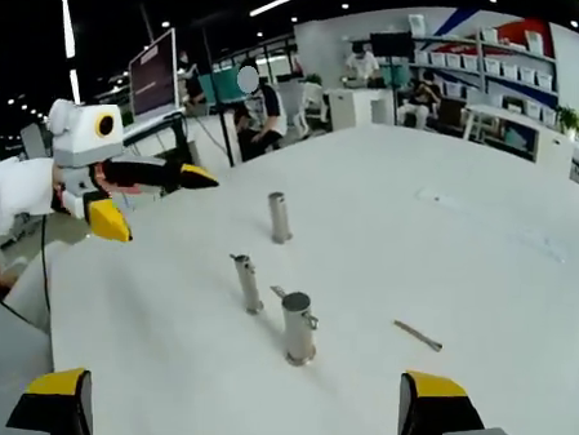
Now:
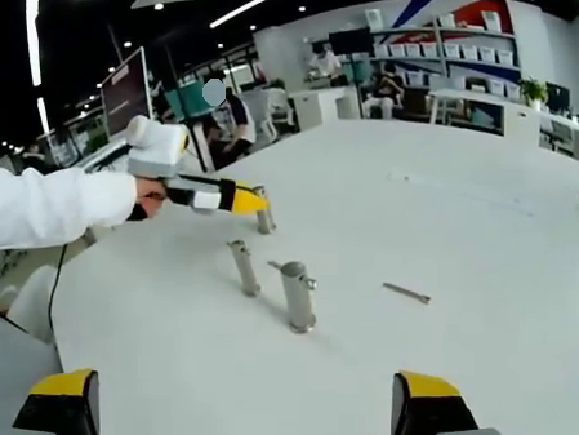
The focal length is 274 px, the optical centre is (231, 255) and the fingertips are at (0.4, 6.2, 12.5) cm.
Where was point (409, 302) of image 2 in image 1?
[418, 346]
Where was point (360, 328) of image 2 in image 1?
[361, 370]
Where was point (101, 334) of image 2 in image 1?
[96, 332]
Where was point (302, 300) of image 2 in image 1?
[303, 332]
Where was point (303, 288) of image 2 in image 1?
[305, 325]
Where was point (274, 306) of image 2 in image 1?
[274, 329]
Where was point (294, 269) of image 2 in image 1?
[298, 302]
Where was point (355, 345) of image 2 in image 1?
[352, 389]
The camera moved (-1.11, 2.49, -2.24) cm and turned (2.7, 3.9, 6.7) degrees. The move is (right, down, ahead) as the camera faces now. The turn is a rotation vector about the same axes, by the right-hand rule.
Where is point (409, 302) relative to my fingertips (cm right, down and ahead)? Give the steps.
Match in image 1: (418, 346)
Lens distortion: too large to triangulate
Estimated depth ≈ 21.2 cm
Right of the camera ≈ 16.4 cm
Down from the camera ≈ 4.4 cm
From the fingertips = (right, down, depth) - fingertips = (16.4, 4.4, 21.2) - (0.4, 6.2, 12.5) = (16.0, -1.8, 8.7) cm
Is that point where the fingertips would close? no
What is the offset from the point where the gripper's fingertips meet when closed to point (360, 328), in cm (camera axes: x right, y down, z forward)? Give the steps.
Match in image 1: (361, 370)
Lens distortion: too large to triangulate
Estimated depth ≈ 21.0 cm
Right of the camera ≈ 11.0 cm
Down from the camera ≈ 6.3 cm
From the fingertips = (right, down, depth) - fingertips = (11.0, 6.3, 21.0) - (0.4, 6.2, 12.5) = (10.6, 0.1, 8.5) cm
Is that point where the fingertips would close? no
